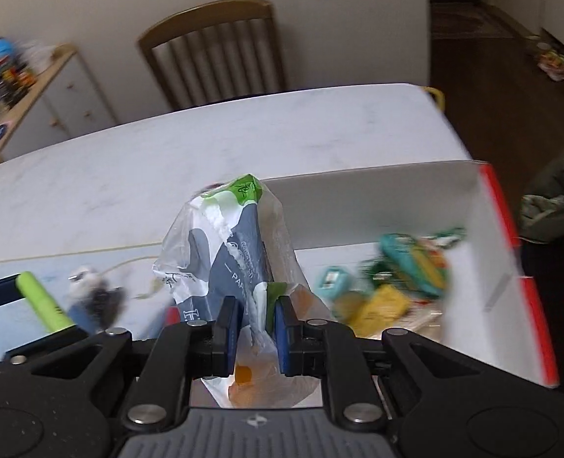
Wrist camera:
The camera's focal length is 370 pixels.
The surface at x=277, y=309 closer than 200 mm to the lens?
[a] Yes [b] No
a
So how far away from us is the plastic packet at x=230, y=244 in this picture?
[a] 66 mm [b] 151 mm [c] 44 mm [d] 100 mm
b
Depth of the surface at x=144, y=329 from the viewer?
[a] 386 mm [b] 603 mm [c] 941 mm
a
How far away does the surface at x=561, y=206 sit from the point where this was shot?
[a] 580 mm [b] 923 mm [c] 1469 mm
a
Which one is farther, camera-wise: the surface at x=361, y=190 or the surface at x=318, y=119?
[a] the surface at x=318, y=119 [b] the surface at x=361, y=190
a
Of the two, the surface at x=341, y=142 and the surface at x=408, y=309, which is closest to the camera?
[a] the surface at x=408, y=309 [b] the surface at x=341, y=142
a
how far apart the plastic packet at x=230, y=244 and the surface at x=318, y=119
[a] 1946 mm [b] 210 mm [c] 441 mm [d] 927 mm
c
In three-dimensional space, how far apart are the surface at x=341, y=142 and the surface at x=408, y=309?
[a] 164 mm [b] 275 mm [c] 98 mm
b
